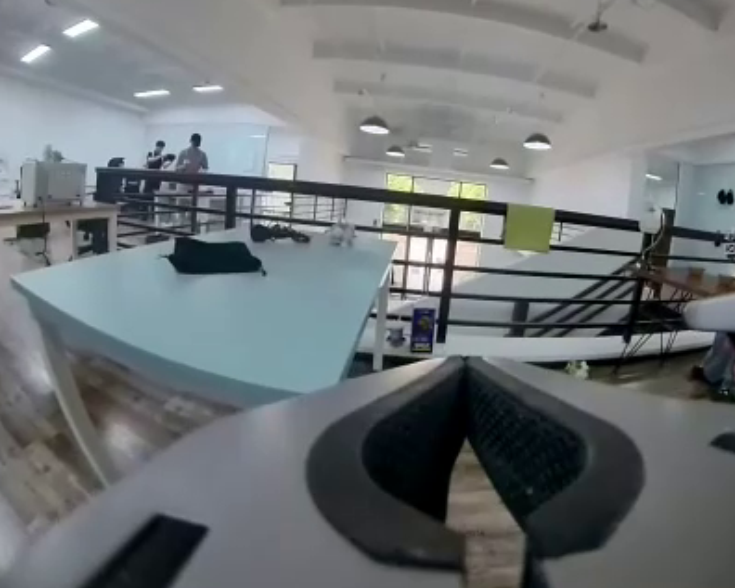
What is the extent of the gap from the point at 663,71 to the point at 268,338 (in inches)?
223.70

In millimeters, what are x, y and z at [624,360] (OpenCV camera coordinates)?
(1730, 598, 1467)

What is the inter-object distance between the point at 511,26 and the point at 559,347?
14.119 ft

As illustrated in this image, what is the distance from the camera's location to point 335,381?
36.9 centimetres

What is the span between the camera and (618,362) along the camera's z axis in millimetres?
1468

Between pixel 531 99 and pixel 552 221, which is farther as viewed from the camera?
pixel 531 99

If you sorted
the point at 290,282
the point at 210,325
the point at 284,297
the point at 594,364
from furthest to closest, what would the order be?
the point at 594,364, the point at 290,282, the point at 284,297, the point at 210,325

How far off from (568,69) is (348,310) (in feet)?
18.045

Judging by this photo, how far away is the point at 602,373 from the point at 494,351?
30.53 inches

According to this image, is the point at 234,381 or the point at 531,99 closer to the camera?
the point at 234,381

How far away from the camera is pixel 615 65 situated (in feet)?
7.434

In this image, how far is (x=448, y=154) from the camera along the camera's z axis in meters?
6.570

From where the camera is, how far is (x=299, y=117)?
4.809m

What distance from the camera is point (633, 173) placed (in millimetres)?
2897

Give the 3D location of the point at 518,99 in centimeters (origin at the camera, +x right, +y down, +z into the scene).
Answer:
(297.3, -405.0, 427.8)

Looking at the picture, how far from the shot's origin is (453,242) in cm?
152.5

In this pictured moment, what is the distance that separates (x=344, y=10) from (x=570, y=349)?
5.130 metres

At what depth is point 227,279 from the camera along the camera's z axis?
2.294 feet

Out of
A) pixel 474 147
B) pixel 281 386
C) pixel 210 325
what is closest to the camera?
pixel 281 386

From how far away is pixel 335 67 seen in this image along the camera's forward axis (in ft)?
15.310

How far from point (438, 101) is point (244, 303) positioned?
6.217 meters

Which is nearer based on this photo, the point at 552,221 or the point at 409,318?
the point at 552,221

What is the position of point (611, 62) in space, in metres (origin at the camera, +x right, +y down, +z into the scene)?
(3.641, -3.579, 2.238)
